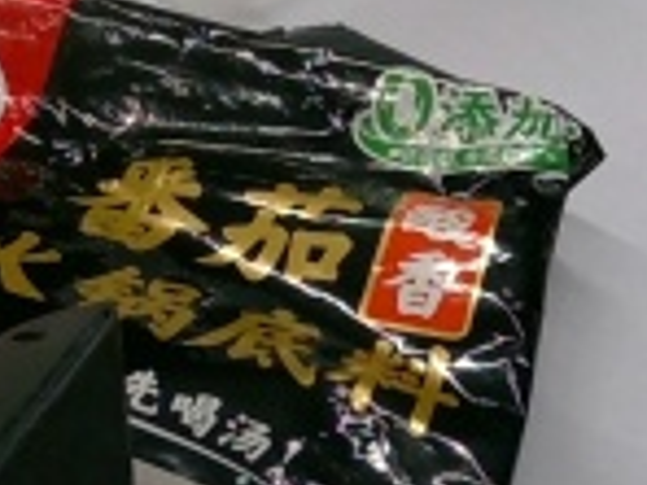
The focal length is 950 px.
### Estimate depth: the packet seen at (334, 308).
14.5cm

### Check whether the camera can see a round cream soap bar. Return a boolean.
false

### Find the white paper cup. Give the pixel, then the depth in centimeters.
white paper cup not found

